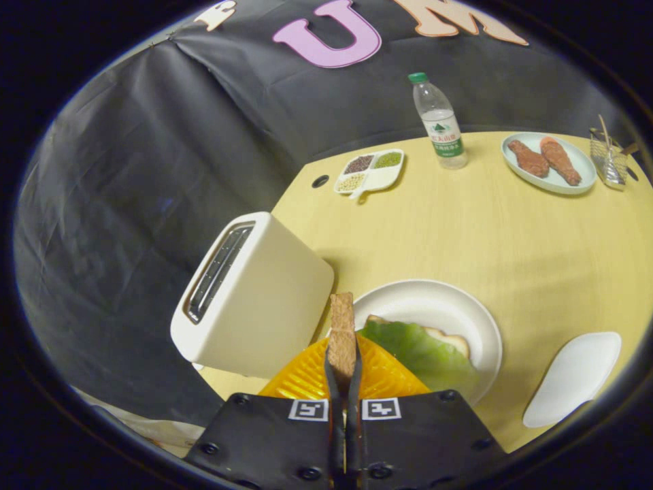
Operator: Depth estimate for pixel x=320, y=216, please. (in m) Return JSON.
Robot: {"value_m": 0.486}
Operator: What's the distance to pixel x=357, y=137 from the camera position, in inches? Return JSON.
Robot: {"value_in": 25.1}
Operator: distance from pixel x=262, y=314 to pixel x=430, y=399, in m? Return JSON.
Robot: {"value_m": 0.213}
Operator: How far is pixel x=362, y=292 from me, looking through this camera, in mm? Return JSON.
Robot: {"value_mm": 307}
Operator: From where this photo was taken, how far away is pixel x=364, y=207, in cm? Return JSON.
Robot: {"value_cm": 42.5}
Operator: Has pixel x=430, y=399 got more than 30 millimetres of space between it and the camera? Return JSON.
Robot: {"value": true}
